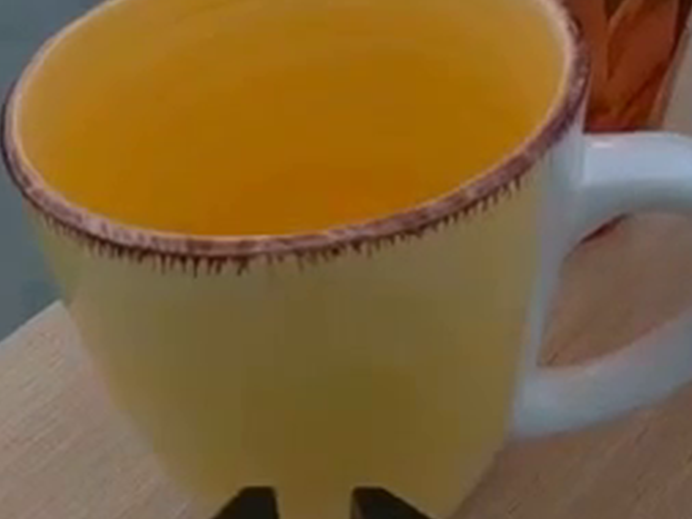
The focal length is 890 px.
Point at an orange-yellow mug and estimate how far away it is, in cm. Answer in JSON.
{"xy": [310, 170], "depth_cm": 16.5}
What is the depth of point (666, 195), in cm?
12.3
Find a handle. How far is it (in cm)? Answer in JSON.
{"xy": [657, 170], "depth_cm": 12.1}
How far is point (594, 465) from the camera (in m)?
0.19
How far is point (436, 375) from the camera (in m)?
0.12
